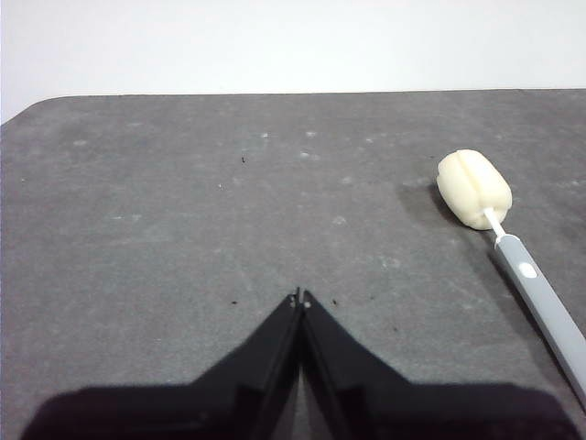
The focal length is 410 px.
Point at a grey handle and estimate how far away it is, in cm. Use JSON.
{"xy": [566, 341], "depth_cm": 25.4}
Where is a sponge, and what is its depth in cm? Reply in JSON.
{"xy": [471, 185], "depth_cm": 36.4}
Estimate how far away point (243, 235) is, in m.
0.366
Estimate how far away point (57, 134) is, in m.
0.549
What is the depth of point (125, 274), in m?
0.319
